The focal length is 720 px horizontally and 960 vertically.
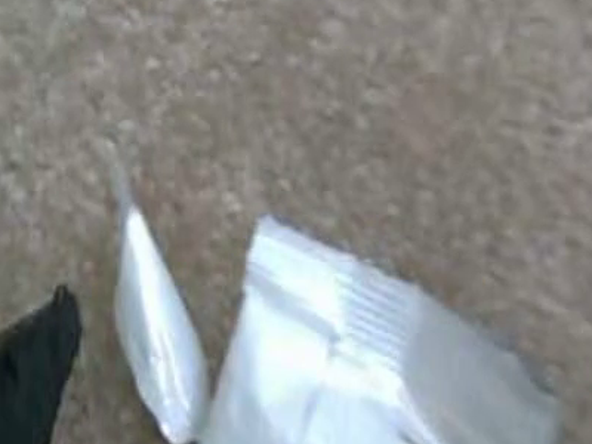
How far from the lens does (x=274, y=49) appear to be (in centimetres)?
14.2

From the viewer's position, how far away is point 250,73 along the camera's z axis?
0.461 ft

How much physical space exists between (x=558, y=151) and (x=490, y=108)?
0.047ft

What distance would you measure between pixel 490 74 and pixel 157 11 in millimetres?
65

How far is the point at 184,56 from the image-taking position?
14.2cm

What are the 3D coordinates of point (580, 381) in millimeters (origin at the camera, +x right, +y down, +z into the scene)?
(51, 21, 125)

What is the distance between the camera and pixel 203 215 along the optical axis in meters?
0.134

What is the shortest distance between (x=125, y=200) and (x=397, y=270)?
2.00 inches

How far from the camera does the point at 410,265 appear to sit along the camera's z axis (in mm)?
131

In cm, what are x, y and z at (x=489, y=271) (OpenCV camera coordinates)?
(3.6, 0.7, 13.1)

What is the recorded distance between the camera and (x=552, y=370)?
0.414 feet

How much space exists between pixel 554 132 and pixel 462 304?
0.104 feet

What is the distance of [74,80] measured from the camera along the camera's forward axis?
0.461 ft

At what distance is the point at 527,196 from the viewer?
13.4 cm

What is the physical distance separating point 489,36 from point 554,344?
47mm

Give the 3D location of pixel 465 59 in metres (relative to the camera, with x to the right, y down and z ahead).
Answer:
(0.033, -0.023, 0.141)

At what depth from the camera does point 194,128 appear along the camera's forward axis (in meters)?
0.138
